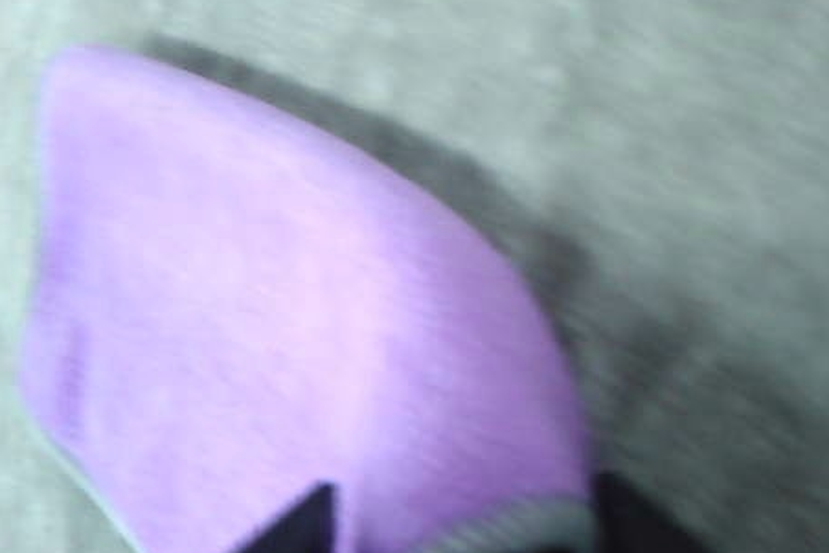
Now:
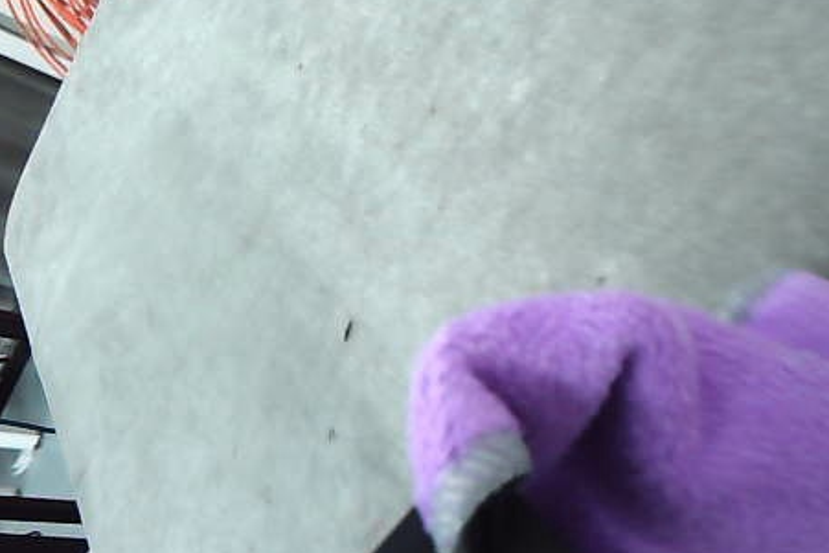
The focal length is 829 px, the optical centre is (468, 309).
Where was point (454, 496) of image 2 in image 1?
moved
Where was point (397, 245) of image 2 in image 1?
out of view
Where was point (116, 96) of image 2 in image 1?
out of view
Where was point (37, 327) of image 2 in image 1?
out of view
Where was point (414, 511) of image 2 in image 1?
on the gripper
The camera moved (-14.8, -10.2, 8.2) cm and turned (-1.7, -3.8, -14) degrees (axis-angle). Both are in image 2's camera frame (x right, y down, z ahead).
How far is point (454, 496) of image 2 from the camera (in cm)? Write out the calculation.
Match in image 1: it moved, so can't triangulate
Depth by eye: about 9.7 cm
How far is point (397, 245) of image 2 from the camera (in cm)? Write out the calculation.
Match in image 1: out of view, so can't triangulate
Depth by eye: about 29.5 cm
